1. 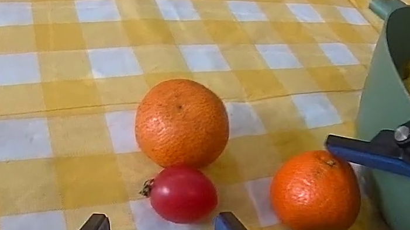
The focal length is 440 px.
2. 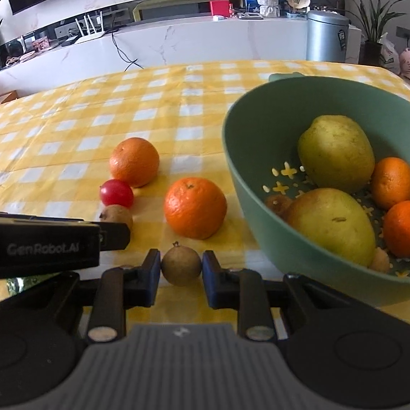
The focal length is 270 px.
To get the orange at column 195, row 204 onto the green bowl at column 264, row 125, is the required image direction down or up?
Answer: up
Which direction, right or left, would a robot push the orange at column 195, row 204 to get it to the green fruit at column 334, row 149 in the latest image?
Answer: right
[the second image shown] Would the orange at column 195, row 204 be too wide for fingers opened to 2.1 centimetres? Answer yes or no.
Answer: yes
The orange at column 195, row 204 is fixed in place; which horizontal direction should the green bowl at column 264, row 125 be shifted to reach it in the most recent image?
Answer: left
